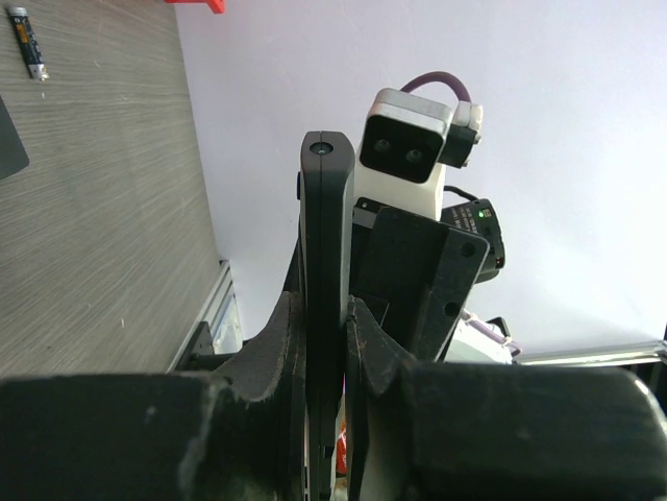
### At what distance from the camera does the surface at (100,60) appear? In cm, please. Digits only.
36.6

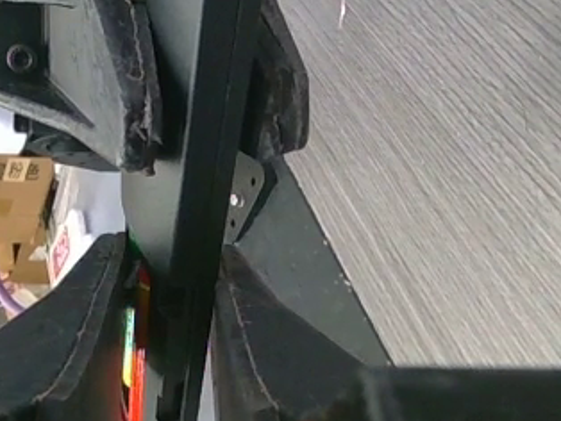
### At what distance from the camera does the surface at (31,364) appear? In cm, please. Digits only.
7.6

